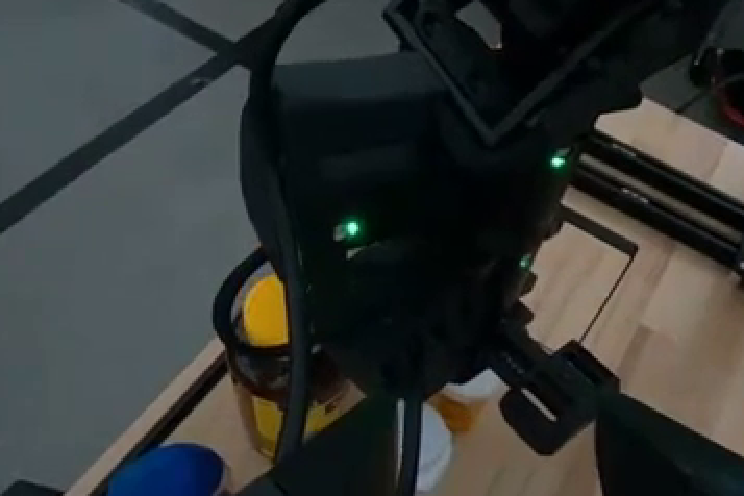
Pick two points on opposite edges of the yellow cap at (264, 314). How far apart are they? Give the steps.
Physical size ≈ 3.7 cm
Endpoints: (261, 280), (267, 347)
Apparent size = sqrt((267 - 261)^2 + (347 - 280)^2) = 67 px
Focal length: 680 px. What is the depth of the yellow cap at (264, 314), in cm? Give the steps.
Distance from the camera = focal length * physical size / apparent size = 680 * 3.7 / 67 = 37.6 cm
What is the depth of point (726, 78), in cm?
216.2
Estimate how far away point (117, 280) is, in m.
1.510
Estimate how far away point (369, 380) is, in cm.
28.0
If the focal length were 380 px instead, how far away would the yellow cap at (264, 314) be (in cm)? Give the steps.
Distance from the camera = focal length * physical size / apparent size = 380 * 3.7 / 67 = 21.0 cm
